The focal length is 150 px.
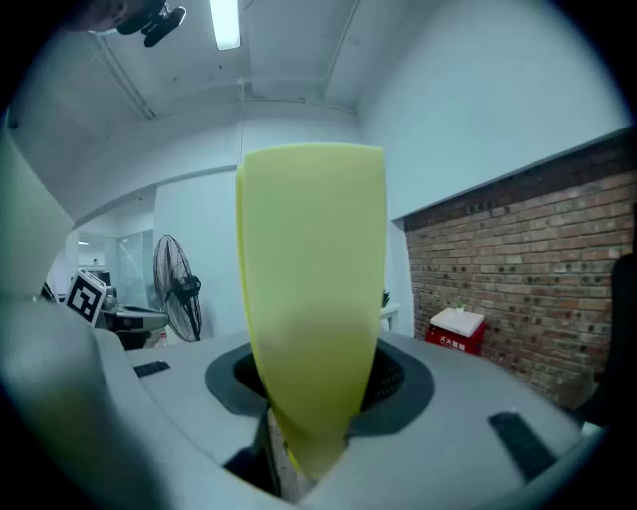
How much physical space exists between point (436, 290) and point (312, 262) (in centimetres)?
149.3

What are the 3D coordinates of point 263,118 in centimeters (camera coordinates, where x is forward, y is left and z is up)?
(132.8, 65.1, 156.4)

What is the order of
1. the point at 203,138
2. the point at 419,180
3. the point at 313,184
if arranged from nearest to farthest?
the point at 313,184 < the point at 419,180 < the point at 203,138

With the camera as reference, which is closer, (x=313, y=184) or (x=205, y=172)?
(x=313, y=184)

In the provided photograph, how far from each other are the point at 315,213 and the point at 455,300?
55.95 inches

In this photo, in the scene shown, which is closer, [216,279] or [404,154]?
[404,154]

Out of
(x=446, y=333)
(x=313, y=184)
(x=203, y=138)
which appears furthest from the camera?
(x=203, y=138)

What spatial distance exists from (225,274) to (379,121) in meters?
2.168

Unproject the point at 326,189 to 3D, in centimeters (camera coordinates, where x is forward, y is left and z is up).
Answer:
(3.8, -0.2, 1.7)

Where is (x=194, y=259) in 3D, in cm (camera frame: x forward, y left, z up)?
(117.6, 117.6, -5.8)

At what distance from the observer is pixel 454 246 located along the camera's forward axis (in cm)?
91.1

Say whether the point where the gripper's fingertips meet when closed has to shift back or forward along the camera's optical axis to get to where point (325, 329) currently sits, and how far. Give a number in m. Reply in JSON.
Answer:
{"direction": "back", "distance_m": 0.062}

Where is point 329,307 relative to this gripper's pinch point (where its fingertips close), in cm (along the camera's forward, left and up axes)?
(-6.3, -1.0, 3.7)

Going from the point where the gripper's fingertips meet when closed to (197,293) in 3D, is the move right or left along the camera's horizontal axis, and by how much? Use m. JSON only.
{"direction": "left", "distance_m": 0.904}

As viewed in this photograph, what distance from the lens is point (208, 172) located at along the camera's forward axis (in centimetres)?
122.7

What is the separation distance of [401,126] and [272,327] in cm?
165.7

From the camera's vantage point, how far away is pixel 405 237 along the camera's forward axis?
4.655ft

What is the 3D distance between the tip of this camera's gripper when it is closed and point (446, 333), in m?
1.284

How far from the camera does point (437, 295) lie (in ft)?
3.558

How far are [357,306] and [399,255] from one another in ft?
5.161

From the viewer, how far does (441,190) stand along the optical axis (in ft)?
2.795

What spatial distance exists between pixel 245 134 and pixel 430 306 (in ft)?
8.322

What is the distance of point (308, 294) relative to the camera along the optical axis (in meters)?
0.042

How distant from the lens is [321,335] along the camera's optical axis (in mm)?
45

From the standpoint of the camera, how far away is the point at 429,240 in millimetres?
1135

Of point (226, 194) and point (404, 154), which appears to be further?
point (226, 194)

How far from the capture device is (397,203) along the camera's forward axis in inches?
50.02
